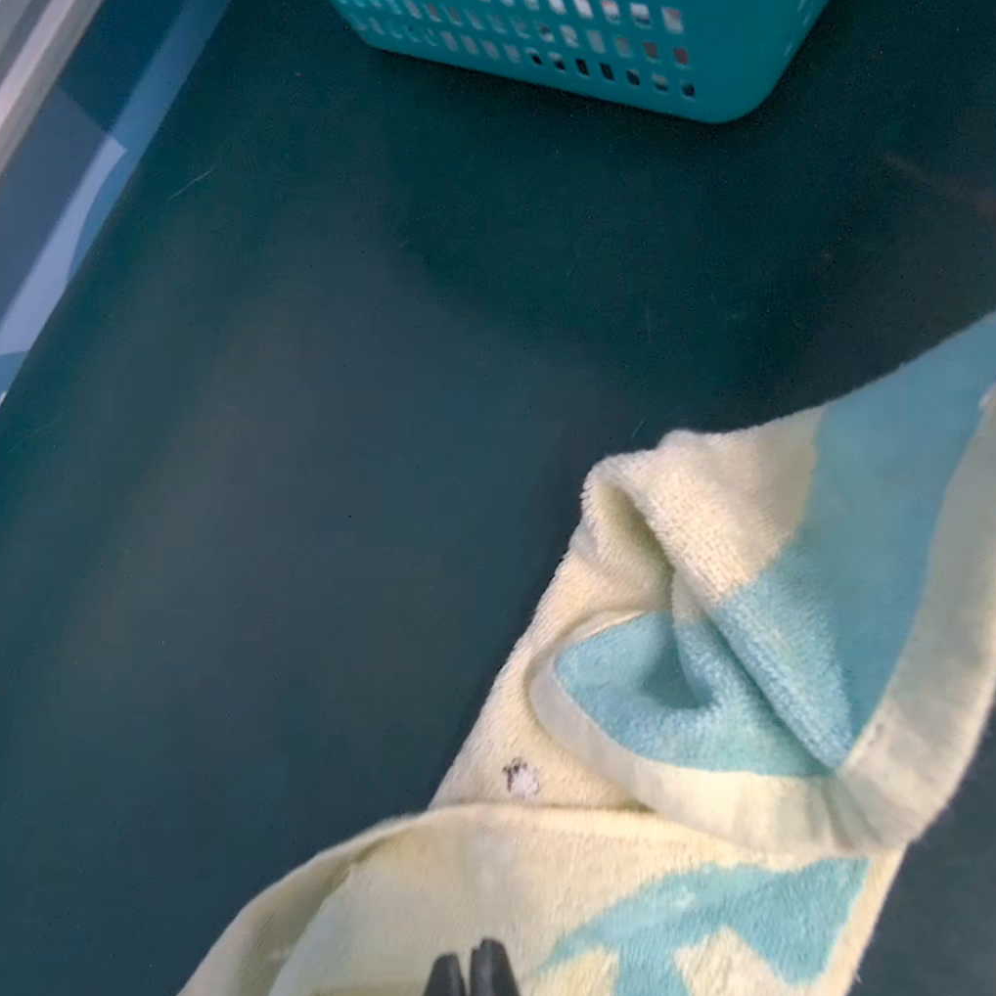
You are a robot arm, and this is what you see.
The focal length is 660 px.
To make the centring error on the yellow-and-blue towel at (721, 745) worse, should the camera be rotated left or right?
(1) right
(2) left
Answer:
(2) left
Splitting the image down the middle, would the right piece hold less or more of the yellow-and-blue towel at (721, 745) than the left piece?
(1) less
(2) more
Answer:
(2) more
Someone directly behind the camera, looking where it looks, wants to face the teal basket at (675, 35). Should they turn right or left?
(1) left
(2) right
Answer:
(2) right
